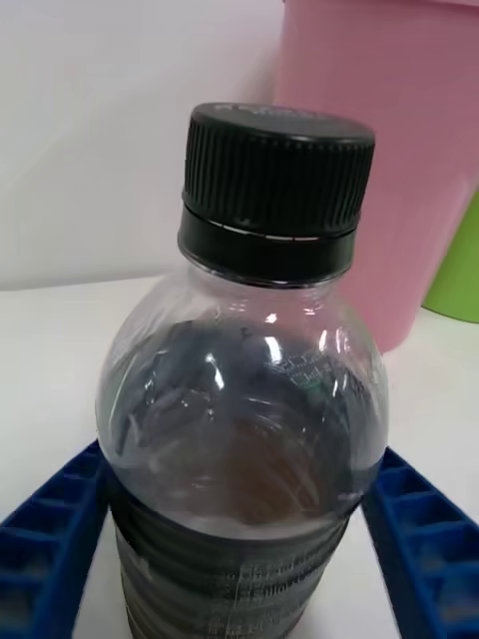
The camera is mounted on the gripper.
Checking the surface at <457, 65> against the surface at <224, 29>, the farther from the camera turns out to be the surface at <224, 29>.
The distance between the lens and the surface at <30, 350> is 27.8 centimetres.
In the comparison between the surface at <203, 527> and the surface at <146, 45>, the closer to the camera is the surface at <203, 527>.
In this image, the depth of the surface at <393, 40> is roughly 19.2 centimetres.
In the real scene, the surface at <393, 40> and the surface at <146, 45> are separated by 18.0 centimetres, point to point.
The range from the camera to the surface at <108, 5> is 26.2 centimetres.
